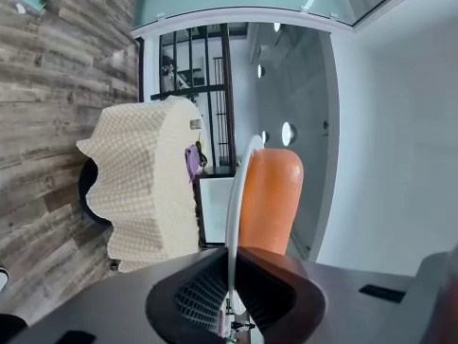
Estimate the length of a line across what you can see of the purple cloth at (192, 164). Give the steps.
True size ≈ 16.5 cm
Edge pixels: (192, 145), (192, 179)
Apparent size = 179 - 145 = 34 px
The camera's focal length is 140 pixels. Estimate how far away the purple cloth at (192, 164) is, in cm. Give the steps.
Distance = focal length × true size / apparent size = 140 × 16.5 / 34 = 67.9 cm
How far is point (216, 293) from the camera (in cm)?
8.3
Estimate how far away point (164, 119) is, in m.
0.42
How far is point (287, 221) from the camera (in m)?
0.11
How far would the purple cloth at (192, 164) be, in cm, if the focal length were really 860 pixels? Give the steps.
Distance = focal length × true size / apparent size = 860 × 16.5 / 34 = 417.4 cm
